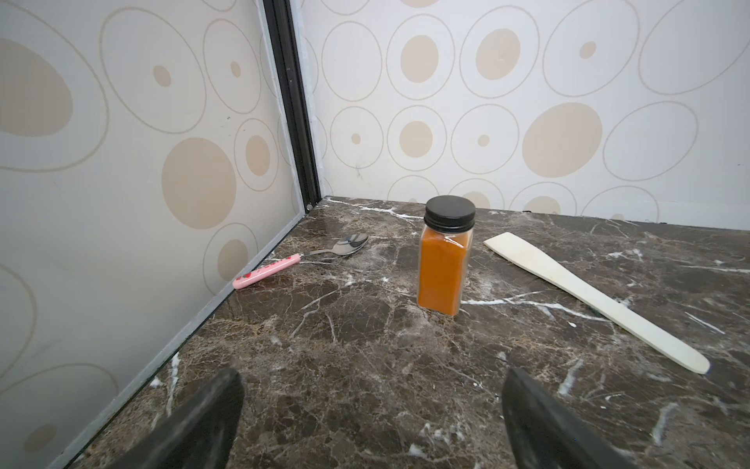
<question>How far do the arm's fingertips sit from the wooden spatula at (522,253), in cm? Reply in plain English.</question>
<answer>Around 31.1 centimeters, I'd say.</answer>
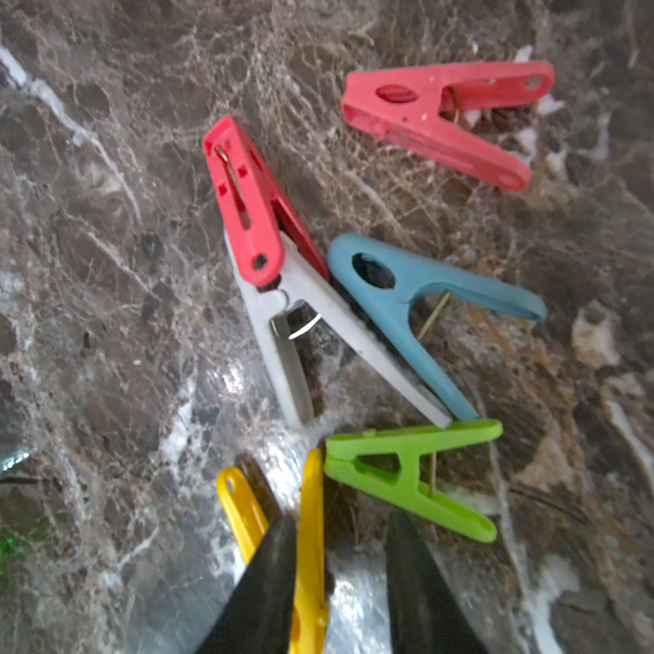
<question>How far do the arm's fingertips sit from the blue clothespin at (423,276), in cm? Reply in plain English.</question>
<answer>Around 6.6 centimeters, I'd say.</answer>
